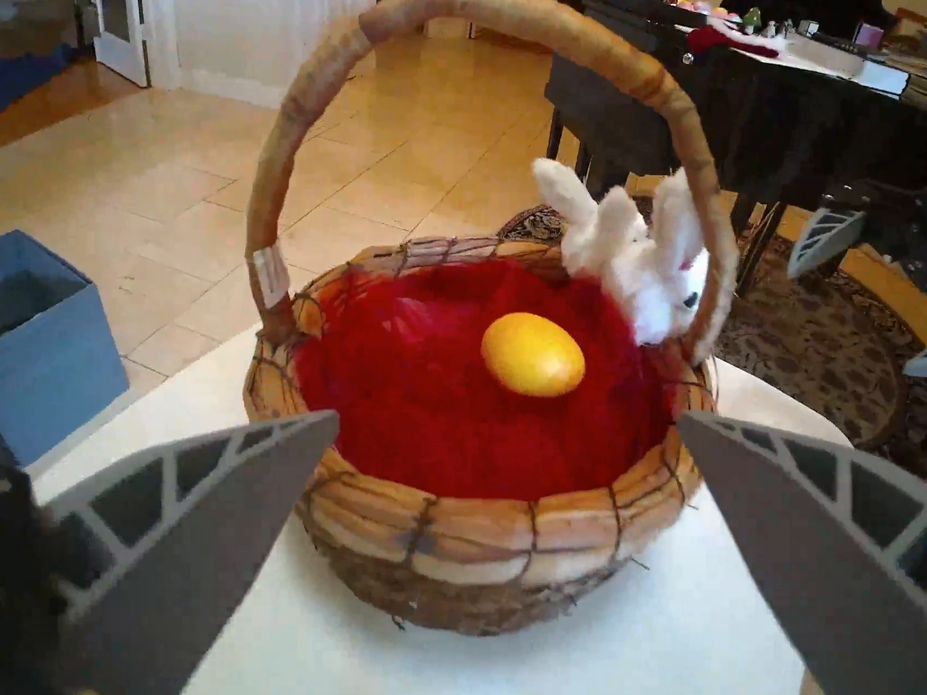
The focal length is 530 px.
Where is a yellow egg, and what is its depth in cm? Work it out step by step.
Position in the image: (533, 354)
Opposite edges: (482, 340), (585, 372)
Span in the image = sqrt((585 - 482)^2 + (372 - 340)^2) = 108 px
Physical span ≈ 5.4 cm
Depth = focal length * physical span / span in the image = 530 * 5.4 / 108 = 26.5 cm
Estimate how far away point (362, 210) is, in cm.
215.0
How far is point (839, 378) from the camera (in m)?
1.723
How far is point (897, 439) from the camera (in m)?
1.511
